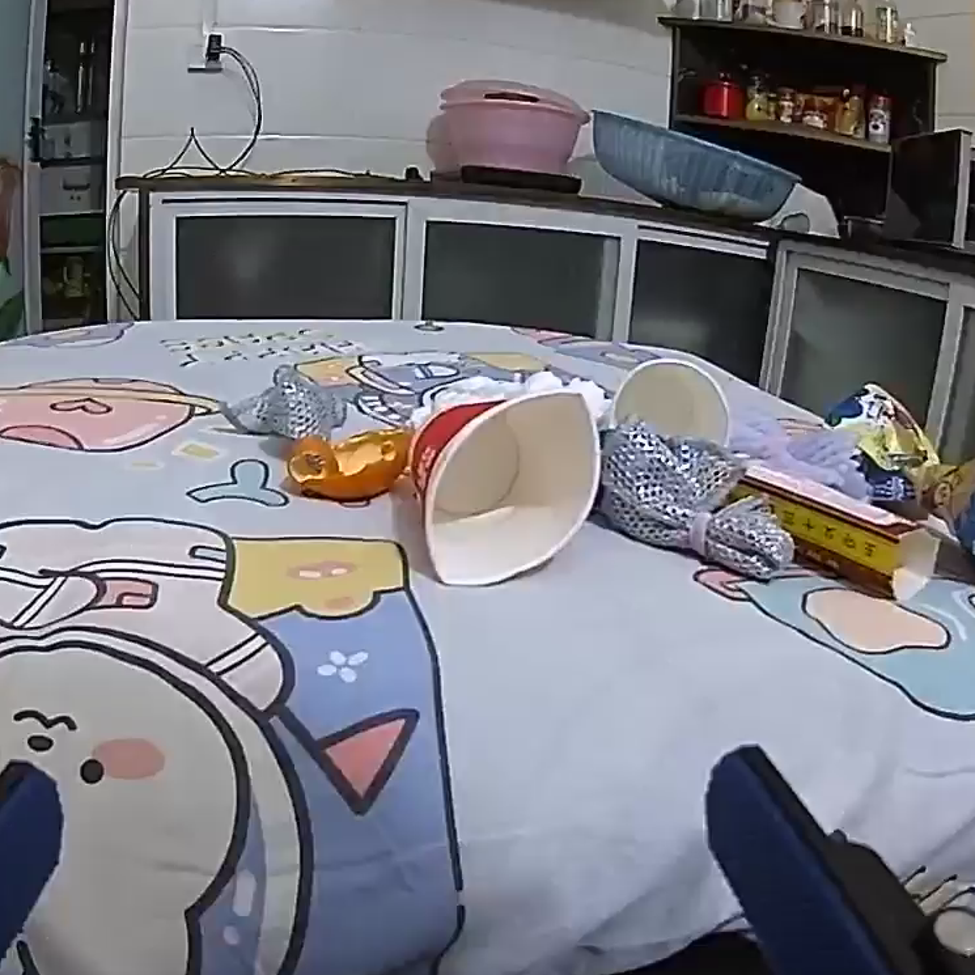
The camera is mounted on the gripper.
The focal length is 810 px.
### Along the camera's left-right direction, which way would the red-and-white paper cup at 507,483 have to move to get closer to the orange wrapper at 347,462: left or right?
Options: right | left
left

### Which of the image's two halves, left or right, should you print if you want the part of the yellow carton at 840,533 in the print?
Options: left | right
right

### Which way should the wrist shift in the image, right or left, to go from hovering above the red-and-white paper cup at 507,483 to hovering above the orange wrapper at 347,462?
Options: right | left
left

